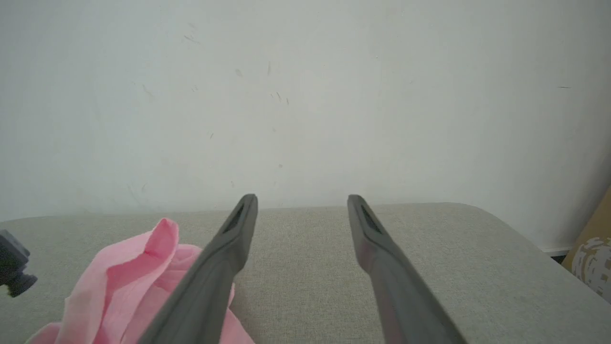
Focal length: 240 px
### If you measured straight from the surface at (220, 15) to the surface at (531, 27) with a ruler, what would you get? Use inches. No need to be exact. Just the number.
25

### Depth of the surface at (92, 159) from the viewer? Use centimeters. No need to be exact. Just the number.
56

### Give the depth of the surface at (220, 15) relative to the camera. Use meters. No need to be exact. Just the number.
0.44

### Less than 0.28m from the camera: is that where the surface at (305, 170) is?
no

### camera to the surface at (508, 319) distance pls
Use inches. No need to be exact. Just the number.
10

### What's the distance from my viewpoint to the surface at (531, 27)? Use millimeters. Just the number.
452

